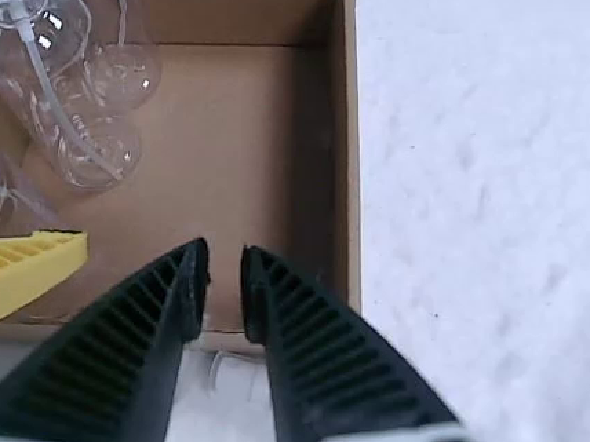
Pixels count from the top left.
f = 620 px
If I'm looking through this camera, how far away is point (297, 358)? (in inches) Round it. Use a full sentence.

Relative to the camera, point (297, 358) sits at a depth of 4in.

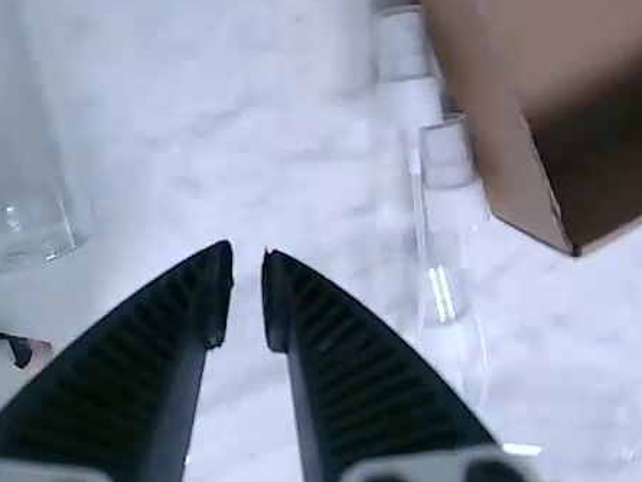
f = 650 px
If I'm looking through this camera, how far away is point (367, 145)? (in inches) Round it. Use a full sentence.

Relative to the camera, point (367, 145) sits at a depth of 10in.

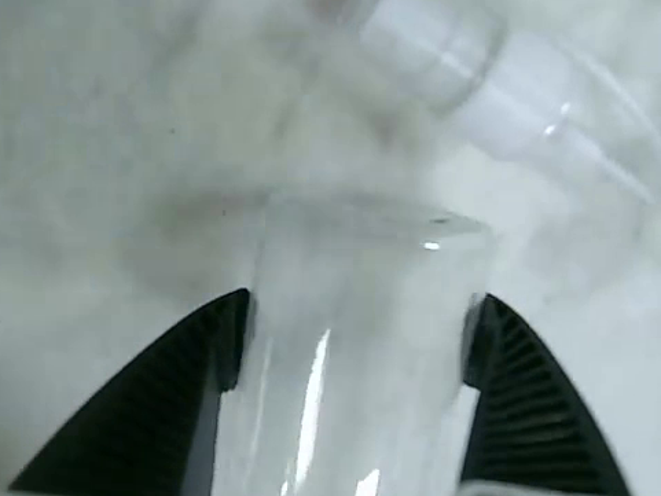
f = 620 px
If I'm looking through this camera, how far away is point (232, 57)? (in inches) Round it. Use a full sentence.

Relative to the camera, point (232, 57) sits at a depth of 5in.

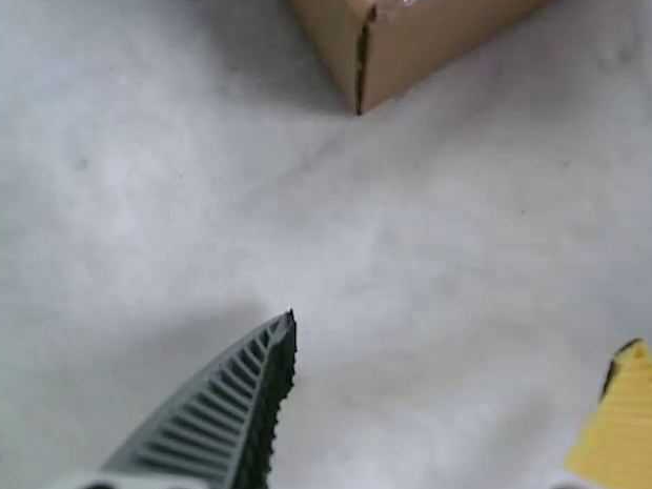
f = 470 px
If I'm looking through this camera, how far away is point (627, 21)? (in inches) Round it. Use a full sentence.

Relative to the camera, point (627, 21) sits at a depth of 6in.

